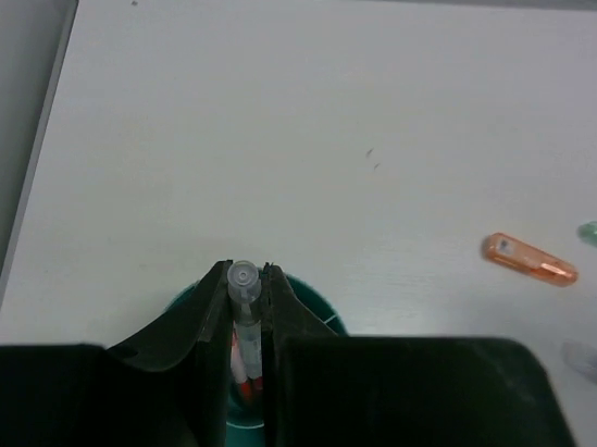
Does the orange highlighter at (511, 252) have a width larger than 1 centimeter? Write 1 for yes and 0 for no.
1
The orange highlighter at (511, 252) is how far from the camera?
That's 40.2 centimeters.
